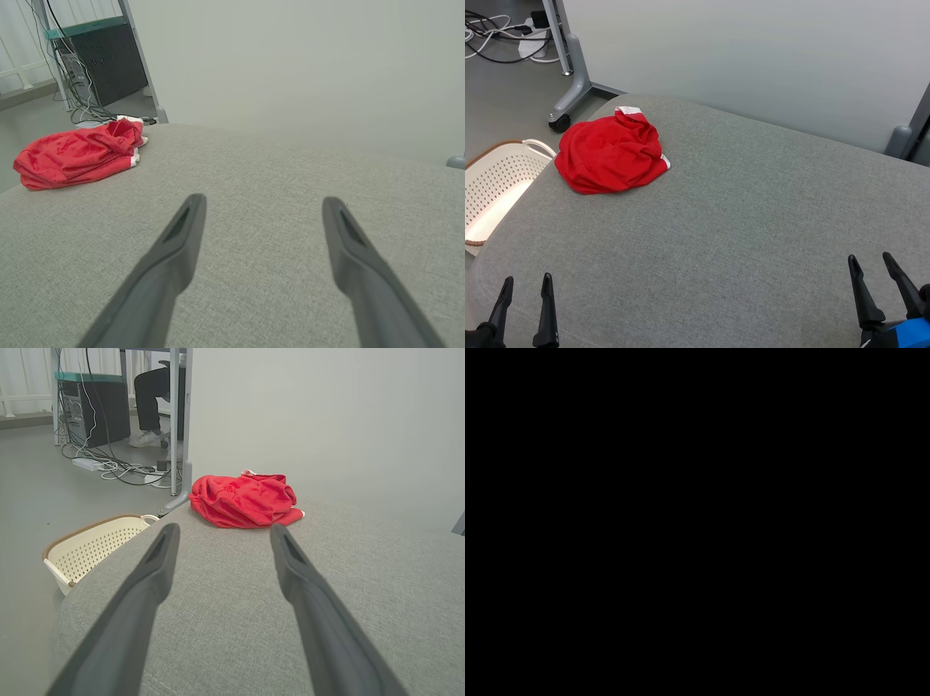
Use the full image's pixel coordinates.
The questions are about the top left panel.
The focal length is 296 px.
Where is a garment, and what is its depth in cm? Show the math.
Position in the image: (78, 151)
Edges: (79, 128), (96, 181)
Size in pixels = sqrt((96 - 79)**2 + (181 - 128)**2) = 56 px
True size ~ 8.1 cm
Depth = focal length * true size / size in pixels = 296 * 8.1 / 56 = 42.8 cm
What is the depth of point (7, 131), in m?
2.034
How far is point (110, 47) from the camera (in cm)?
205.8
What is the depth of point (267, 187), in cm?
34.7
